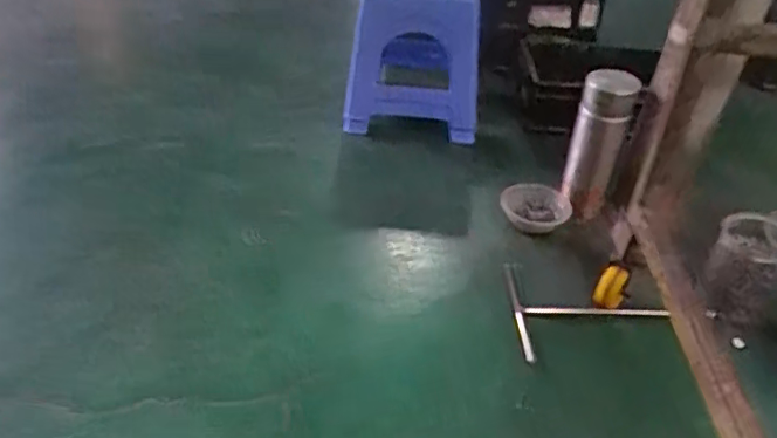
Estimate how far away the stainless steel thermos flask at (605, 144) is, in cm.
112.6
